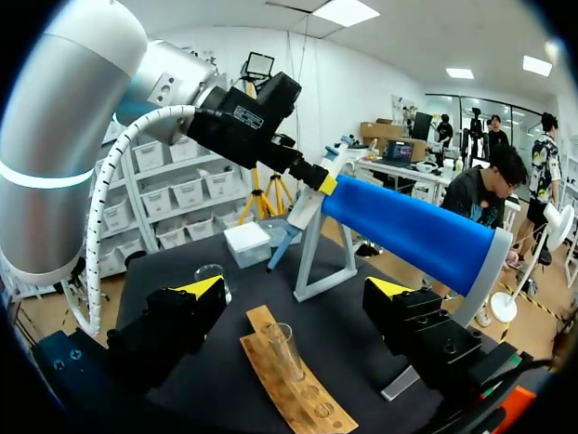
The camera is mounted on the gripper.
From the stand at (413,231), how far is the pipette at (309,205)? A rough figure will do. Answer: About 0.14 m apart.
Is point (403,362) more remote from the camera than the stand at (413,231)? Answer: Yep.
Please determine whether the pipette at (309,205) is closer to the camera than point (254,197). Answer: Yep.
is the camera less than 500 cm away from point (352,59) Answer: Yep.
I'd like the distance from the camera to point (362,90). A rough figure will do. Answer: It's roughly 2.75 m from the lens.
